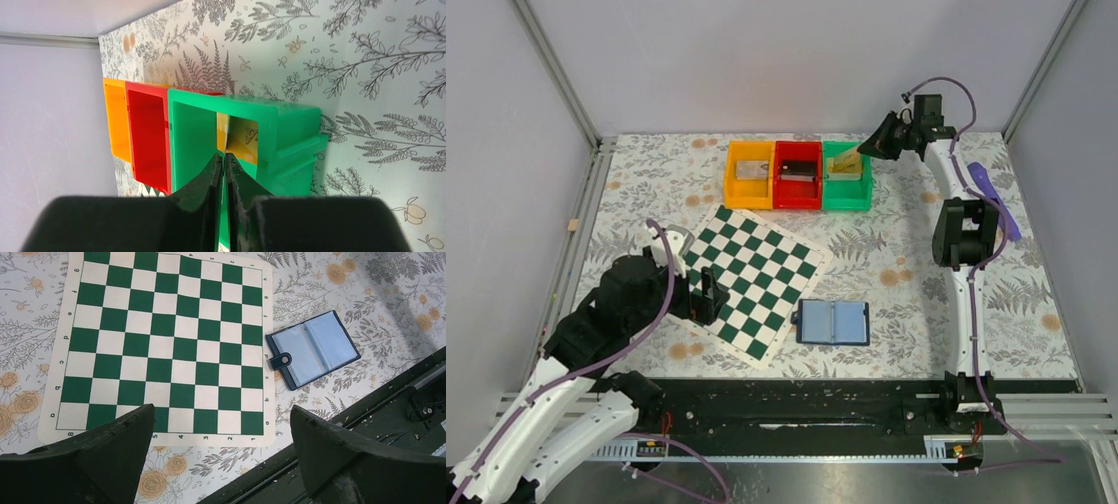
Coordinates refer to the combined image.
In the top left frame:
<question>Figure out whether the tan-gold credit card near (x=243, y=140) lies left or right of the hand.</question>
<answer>right</answer>
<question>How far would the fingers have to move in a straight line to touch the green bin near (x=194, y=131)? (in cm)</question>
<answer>8.2cm</answer>
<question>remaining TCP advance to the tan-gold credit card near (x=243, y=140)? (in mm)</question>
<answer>46mm</answer>
